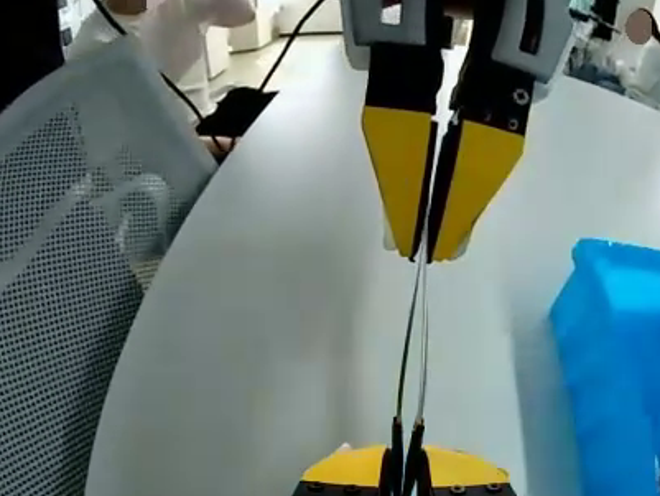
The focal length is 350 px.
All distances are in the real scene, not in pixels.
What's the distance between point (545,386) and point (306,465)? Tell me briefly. They're about 4.8 inches apart.
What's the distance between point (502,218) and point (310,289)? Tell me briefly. They're about 5.8 inches apart.
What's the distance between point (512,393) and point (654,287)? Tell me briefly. They're about 4.5 inches apart.
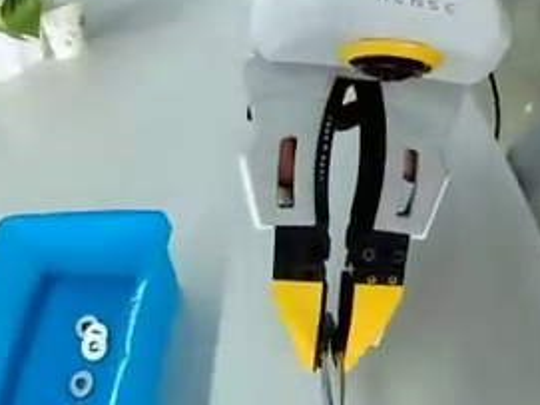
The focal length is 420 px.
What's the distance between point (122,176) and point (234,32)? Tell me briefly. They're about 11.7 inches apart.
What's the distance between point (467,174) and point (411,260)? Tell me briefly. They're about 4.2 inches apart.
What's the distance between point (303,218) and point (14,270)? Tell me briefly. They're about 7.6 inches apart.
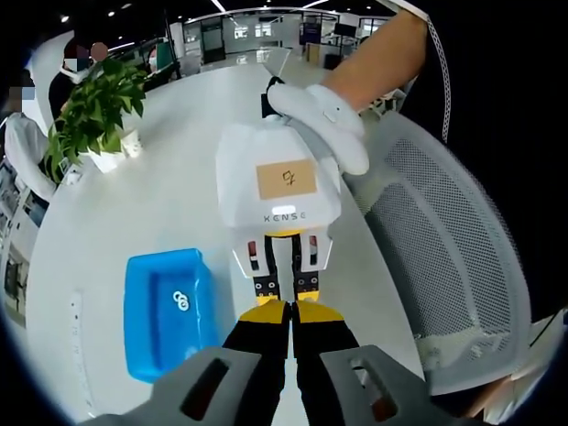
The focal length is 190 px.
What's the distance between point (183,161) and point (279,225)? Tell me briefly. They're about 16.1 inches apart.
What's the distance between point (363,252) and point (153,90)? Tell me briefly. They're about 68.8 inches apart.
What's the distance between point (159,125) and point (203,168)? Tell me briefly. They're about 15.6 inches apart.
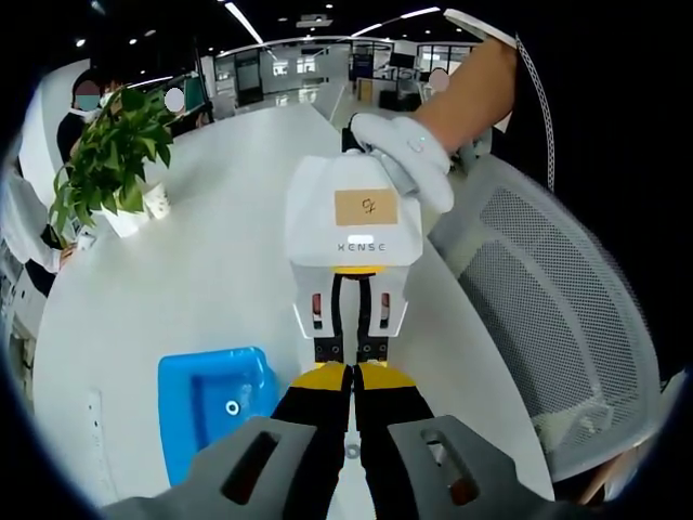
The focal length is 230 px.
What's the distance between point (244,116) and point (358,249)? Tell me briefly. They're about 59.5 inches apart.
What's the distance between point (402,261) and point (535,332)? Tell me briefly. They're about 9.6 inches apart.
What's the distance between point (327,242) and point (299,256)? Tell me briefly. They're about 0.7 inches apart.
